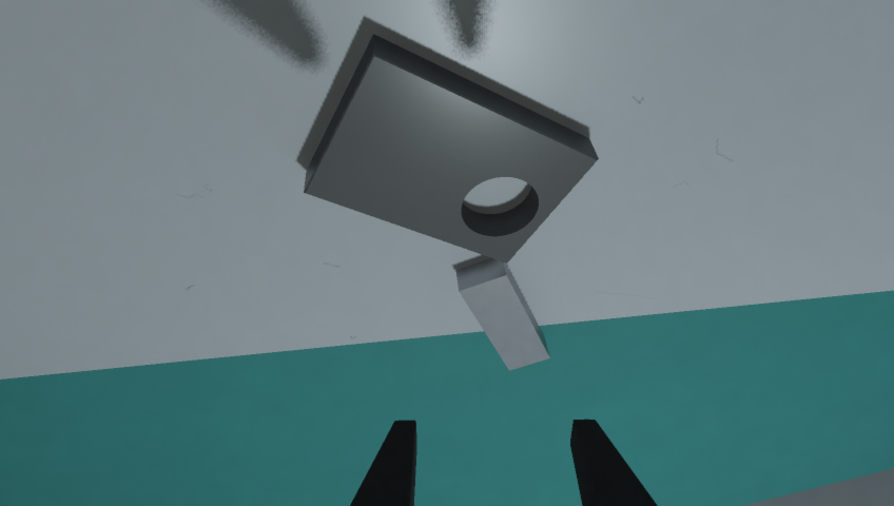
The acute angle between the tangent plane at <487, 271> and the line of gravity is 0 deg.
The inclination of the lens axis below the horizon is 44 deg.
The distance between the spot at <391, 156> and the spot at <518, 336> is 11.8cm.
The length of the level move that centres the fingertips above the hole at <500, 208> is 2.0cm.
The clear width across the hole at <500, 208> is 2.9cm.
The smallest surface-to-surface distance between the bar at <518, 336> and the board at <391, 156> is 0.7cm.
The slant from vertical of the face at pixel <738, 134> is 90 deg.
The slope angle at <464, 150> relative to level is 0 deg.
